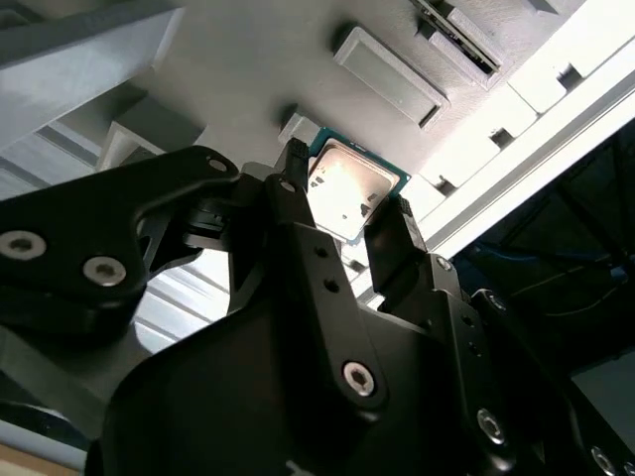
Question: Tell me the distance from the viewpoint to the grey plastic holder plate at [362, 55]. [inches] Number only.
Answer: 6.9

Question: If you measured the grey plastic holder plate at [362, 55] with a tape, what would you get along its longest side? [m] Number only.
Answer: 0.056

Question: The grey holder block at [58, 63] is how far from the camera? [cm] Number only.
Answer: 11.0

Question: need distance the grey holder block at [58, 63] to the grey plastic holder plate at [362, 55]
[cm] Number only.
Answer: 11.9

